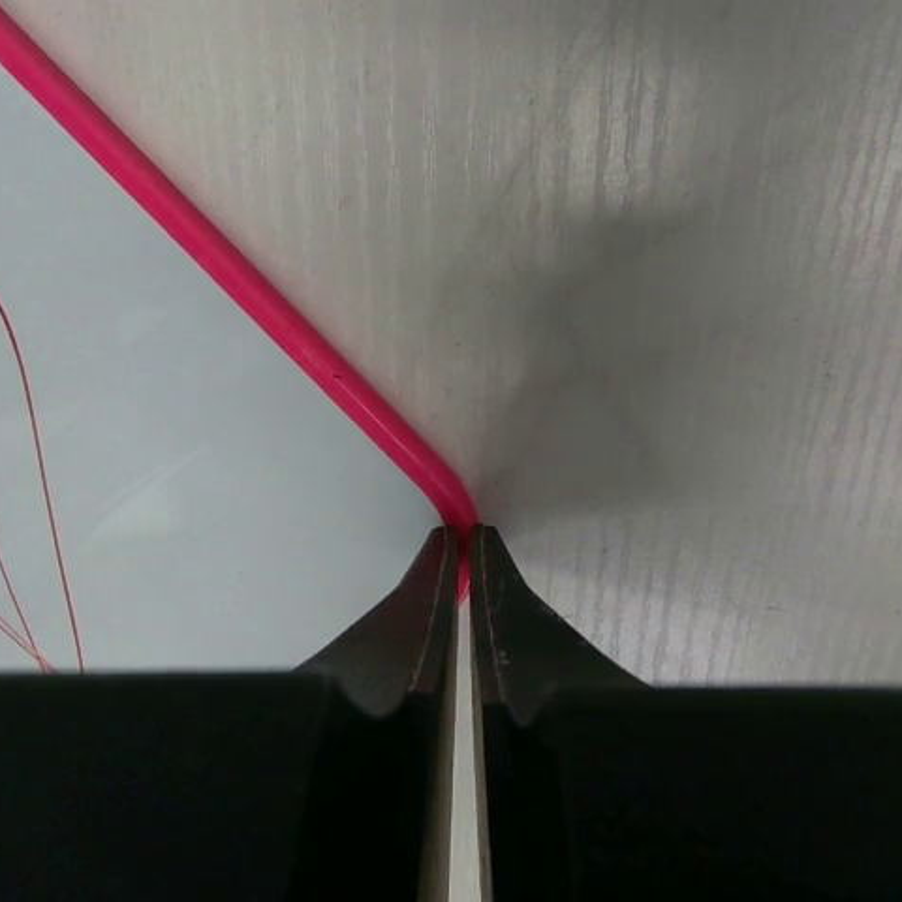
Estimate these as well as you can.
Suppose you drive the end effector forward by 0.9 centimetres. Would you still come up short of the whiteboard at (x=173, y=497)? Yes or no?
yes
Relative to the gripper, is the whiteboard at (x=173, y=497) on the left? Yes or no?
yes
